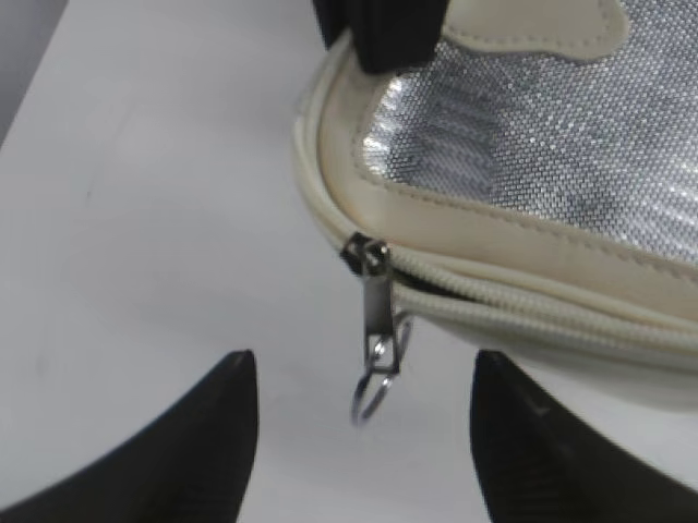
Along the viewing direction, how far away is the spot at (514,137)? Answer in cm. Approx. 12.3cm.
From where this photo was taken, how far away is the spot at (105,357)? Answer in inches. Approx. 11.9in.
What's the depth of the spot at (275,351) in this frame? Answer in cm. Approx. 27.5cm.
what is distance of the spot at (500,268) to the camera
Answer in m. Approx. 0.113m.
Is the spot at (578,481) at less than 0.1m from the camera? Yes.
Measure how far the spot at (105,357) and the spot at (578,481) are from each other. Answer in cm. Approx. 28.7cm.
